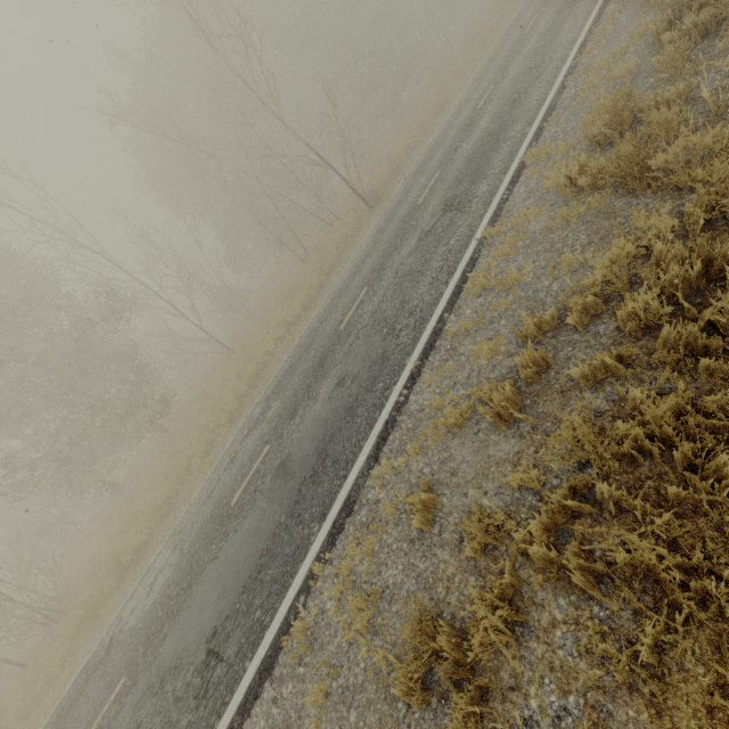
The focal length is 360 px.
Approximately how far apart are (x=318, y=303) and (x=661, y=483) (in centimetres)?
1248

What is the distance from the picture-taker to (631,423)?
315 cm

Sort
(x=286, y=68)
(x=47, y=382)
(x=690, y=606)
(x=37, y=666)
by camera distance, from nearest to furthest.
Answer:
(x=690, y=606), (x=37, y=666), (x=47, y=382), (x=286, y=68)

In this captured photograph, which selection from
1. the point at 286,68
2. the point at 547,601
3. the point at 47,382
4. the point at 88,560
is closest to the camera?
the point at 547,601

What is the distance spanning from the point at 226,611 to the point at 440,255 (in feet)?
25.5

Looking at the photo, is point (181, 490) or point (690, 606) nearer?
point (690, 606)

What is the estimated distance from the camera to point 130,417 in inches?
769

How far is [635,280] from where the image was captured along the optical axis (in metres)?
4.17

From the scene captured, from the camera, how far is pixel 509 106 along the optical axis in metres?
10.6

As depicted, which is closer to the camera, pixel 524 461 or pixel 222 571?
pixel 524 461

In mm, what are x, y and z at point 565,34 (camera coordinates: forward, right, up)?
(10844, 5981, 9810)

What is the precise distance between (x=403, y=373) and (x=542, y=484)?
315 cm

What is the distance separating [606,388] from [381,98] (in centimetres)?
3448

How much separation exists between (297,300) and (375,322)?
811cm

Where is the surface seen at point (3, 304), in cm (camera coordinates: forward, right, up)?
(1620, -1603, 266)

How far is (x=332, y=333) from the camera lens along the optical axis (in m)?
10.1

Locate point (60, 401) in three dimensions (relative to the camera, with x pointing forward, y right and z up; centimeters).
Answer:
(1623, -1352, -165)

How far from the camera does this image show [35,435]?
16.9 meters

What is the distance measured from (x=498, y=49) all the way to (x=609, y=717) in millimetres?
22847

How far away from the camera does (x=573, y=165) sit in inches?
224

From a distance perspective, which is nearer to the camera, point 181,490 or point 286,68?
point 181,490

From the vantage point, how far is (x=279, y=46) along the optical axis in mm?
25828

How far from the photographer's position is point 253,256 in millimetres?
32781
